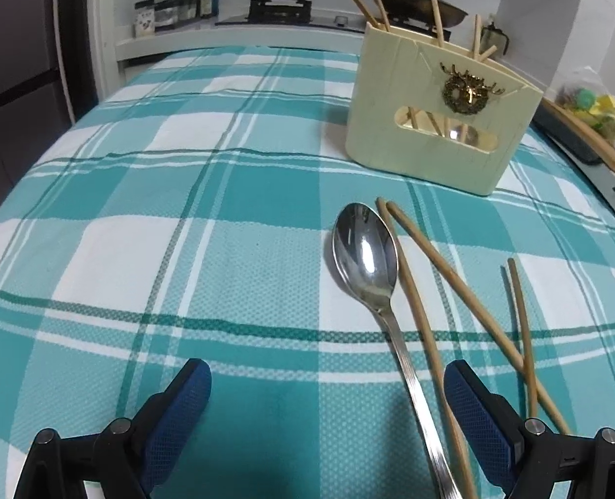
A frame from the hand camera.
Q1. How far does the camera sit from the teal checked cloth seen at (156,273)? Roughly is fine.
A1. Approximately 17 cm.

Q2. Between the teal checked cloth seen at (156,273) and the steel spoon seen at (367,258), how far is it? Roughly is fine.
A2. Roughly 12 cm in a straight line.

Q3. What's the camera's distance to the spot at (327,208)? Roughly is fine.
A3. Its depth is about 22 cm.

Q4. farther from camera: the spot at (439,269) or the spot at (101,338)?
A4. That would be the spot at (439,269).

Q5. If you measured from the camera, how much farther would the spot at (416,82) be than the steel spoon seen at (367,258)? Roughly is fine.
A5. 3 cm, approximately.

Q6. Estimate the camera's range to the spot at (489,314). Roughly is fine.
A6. I'd say 16 cm.

